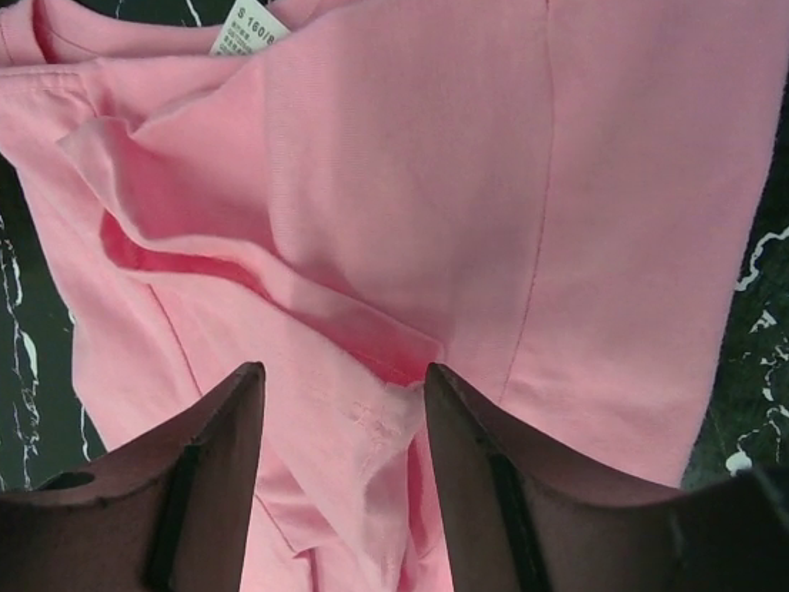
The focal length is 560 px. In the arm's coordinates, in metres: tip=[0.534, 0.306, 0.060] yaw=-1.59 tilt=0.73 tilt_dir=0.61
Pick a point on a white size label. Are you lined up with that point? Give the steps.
White size label: pixel (250, 30)
Where the gripper would land if lowered vertically: (376, 348)
Offset right in the image ≈ -0.050 m
Offset up in the image ≈ 0.092 m
Image right, in the arm's axes = (cos(yaw), sin(yaw)) = (cos(-1.59), sin(-1.59)) = (-0.019, -1.000)
Image up, in the arm's axes = (-sin(yaw), cos(yaw)) = (1.000, -0.019)
Move = offset right × image right + offset up × image up = -0.050 × (-0.019, -1.000) + 0.092 × (1.000, -0.019) = (0.093, 0.048) m
Goal = tip + move = (0.534, 0.306) + (0.093, 0.048) = (0.627, 0.354) m
Length of the move = √(0.093² + 0.048²) = 0.105 m
Lined up (within 0.02 m)? 0.105 ≥ 0.02, so no
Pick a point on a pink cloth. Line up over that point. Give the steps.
Pink cloth: pixel (491, 167)
Where the gripper would land if lowered vertically: (376, 348)
Offset right in the image ≈ 0.028 m
Offset up in the image ≈ 0.052 m
Image right, in the arm's axes = (cos(yaw), sin(yaw)) = (cos(-1.59), sin(-1.59)) = (-0.019, -1.000)
Image up, in the arm's axes = (-sin(yaw), cos(yaw)) = (1.000, -0.019)
Move = offset right × image right + offset up × image up = 0.028 × (-0.019, -1.000) + 0.052 × (1.000, -0.019) = (0.051, -0.029) m
Goal = tip + move = (0.534, 0.306) + (0.051, -0.029) = (0.585, 0.277) m
Length of the move = √(0.051² + (-0.029)²) = 0.059 m
Lined up to begin with (within 0.02 m)? 0.059 ≥ 0.02, so no
